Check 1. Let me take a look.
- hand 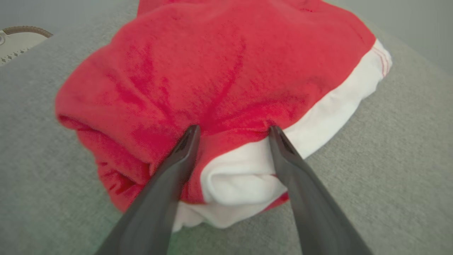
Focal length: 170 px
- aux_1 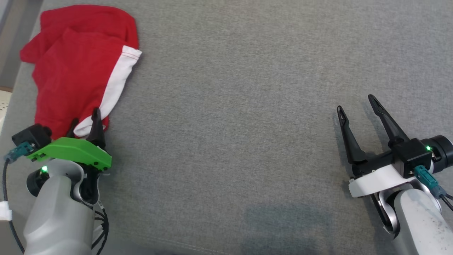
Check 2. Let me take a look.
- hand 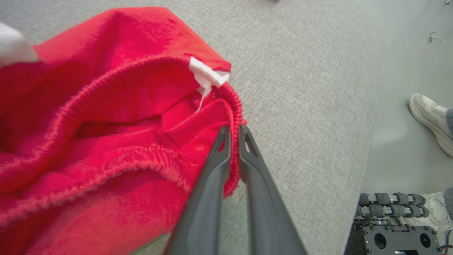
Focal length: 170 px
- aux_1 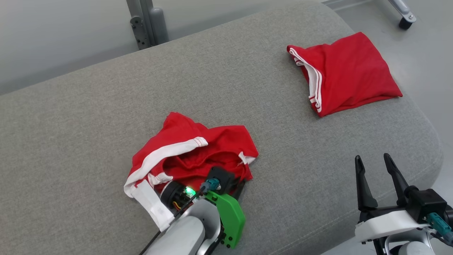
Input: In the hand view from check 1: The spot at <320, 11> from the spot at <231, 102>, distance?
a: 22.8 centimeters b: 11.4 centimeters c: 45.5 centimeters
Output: b
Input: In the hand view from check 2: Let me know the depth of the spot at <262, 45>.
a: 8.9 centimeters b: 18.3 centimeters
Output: b
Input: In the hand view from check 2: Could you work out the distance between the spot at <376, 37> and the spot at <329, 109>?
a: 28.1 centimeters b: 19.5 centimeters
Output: b
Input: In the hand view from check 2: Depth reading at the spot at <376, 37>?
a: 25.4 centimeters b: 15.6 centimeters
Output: a
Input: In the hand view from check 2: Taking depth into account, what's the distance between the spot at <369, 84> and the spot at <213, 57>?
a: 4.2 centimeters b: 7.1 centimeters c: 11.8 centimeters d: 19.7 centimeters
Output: d
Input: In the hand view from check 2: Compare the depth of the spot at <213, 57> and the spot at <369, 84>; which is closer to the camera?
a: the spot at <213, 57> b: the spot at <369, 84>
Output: a
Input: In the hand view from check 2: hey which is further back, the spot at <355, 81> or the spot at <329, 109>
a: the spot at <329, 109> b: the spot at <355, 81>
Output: b
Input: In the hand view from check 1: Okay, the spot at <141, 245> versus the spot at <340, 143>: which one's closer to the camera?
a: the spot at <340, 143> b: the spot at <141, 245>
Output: b
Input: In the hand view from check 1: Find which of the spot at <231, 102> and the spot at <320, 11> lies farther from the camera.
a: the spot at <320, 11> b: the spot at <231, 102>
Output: a
